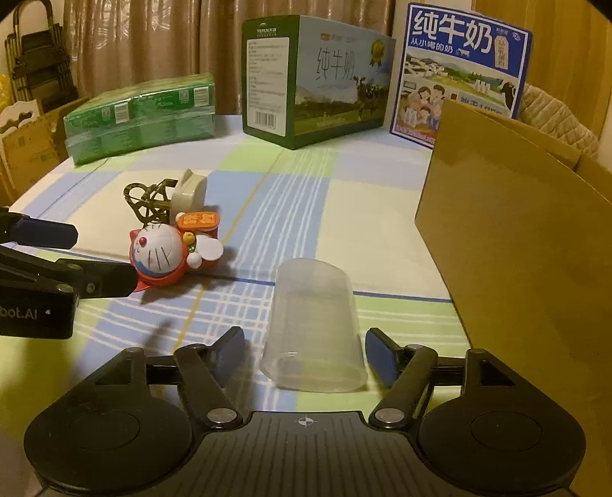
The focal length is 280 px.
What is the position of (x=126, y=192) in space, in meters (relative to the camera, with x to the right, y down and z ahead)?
(-0.150, -0.061, 0.201)

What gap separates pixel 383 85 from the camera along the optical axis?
460 millimetres

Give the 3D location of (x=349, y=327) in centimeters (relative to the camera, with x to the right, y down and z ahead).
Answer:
(2.1, 3.0, 13.5)

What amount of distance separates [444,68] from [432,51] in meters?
0.038

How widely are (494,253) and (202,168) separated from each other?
33.3 centimetres

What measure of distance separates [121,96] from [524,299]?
1.842ft

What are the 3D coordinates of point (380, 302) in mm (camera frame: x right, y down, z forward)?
(53, 26, 195)

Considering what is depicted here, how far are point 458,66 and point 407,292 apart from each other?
415 millimetres

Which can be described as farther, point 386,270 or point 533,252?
point 386,270

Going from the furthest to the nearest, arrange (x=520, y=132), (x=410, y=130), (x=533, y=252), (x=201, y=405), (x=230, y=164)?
1. (x=410, y=130)
2. (x=230, y=164)
3. (x=520, y=132)
4. (x=533, y=252)
5. (x=201, y=405)

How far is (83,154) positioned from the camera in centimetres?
34.6

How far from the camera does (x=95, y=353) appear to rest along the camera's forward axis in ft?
0.469

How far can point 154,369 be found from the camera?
0.080 m

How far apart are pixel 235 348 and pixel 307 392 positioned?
44 mm

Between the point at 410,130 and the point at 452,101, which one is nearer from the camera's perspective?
the point at 452,101

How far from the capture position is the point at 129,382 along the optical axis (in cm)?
6.7

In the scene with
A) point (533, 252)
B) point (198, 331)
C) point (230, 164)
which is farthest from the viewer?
point (230, 164)

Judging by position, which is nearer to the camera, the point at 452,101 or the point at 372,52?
the point at 452,101

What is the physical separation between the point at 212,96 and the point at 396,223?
33.8 cm

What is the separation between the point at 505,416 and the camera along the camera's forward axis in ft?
0.156

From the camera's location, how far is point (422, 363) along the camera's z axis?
8.4cm

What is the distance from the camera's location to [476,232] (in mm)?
162

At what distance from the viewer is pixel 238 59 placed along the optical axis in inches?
41.40
